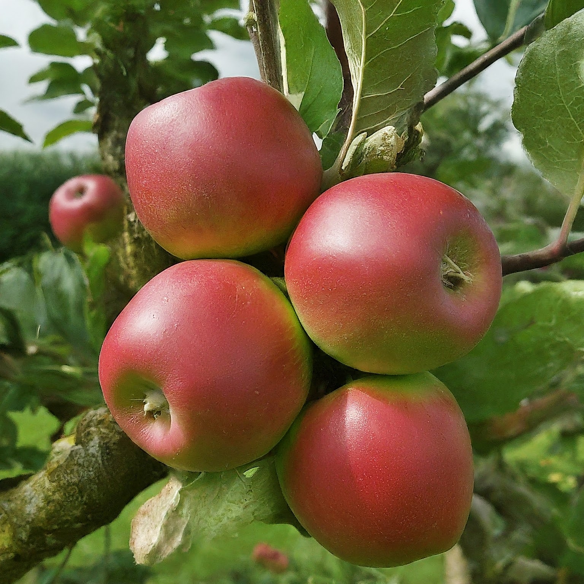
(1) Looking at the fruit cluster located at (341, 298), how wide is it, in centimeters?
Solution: 13.8
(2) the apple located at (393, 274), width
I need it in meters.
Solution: 0.071
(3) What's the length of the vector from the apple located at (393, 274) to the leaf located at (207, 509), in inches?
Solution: 4.3
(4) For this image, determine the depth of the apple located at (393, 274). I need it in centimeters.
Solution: 25.3
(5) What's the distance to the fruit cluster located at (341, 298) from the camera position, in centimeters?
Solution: 25.9
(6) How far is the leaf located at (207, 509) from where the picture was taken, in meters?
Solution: 0.288
